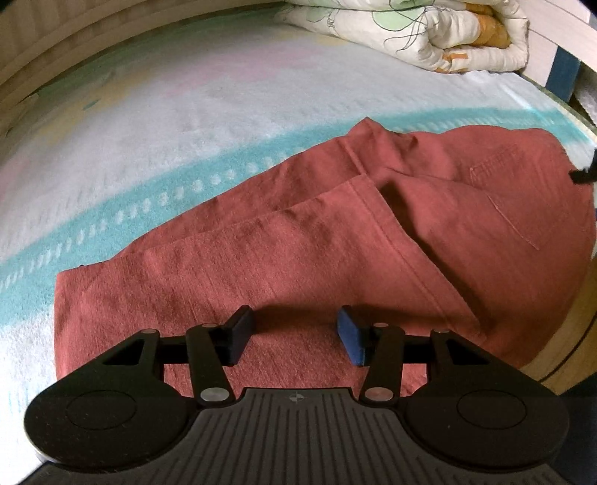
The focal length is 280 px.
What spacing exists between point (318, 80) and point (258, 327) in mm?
405

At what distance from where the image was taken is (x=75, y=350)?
143 millimetres

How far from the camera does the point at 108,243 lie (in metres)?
0.228

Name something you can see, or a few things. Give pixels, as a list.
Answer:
- rolled floral quilt (429, 30)

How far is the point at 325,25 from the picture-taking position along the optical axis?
0.535 metres

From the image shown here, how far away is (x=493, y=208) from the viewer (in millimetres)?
183

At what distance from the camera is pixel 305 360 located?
0.139 metres

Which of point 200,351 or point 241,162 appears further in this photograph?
point 241,162

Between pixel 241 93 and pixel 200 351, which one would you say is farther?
pixel 241 93

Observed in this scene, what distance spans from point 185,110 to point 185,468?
1.453ft

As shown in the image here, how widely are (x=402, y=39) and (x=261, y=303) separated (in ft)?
1.766

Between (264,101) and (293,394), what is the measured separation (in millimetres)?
391

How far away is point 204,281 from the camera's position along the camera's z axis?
16.5cm

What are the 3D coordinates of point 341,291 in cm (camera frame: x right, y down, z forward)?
(2.4, 2.0, 15.6)

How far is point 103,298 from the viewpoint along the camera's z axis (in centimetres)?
16.2

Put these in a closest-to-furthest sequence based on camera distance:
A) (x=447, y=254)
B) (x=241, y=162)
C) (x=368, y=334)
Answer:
(x=368, y=334), (x=447, y=254), (x=241, y=162)

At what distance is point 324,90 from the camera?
36.6 cm

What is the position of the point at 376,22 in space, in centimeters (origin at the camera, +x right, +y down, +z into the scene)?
(15.9, -47.9, 40.3)
